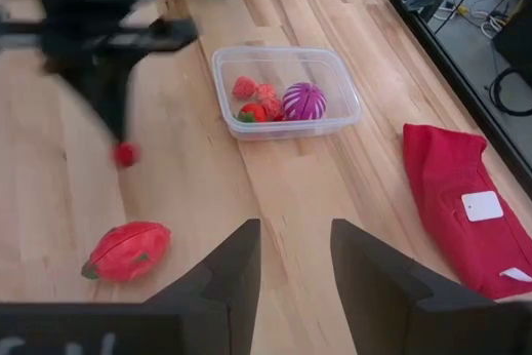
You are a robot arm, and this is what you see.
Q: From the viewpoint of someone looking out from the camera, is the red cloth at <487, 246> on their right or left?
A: right
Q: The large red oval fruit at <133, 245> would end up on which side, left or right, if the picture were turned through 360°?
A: left
